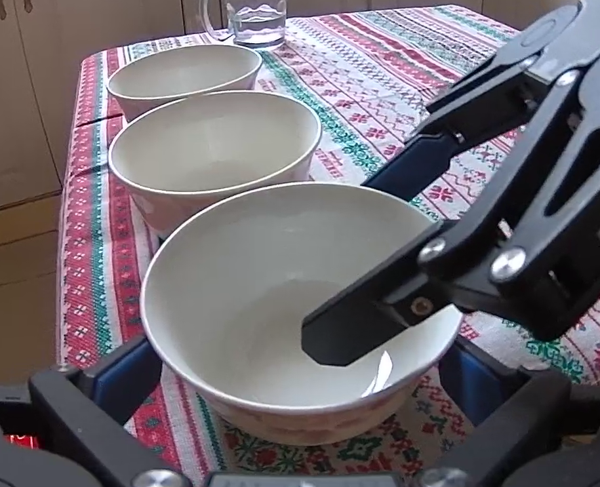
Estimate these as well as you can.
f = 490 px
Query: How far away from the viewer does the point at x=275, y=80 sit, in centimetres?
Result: Around 43.0 cm.
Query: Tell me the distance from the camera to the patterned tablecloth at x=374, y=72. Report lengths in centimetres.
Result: Around 44.2 cm.
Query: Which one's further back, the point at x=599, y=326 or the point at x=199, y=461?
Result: The more distant is the point at x=599, y=326.
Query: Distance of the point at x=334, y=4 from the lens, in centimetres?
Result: Its depth is about 108.0 cm.
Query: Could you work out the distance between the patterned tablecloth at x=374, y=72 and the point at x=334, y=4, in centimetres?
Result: Looks like 76.2 cm.
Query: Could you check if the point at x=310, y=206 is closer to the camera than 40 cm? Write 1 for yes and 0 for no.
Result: 1
